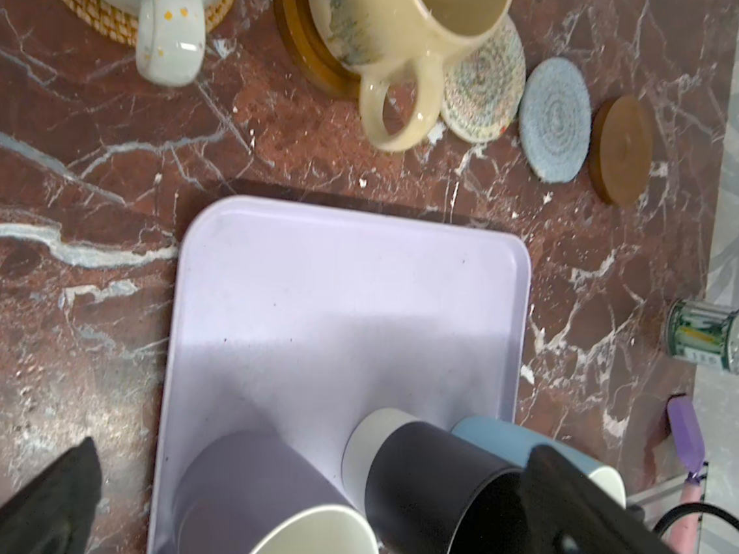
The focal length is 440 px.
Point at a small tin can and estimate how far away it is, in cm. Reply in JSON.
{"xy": [708, 334], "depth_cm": 52.7}
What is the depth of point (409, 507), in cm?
24.7
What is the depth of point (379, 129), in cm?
24.2
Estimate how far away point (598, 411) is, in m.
0.490
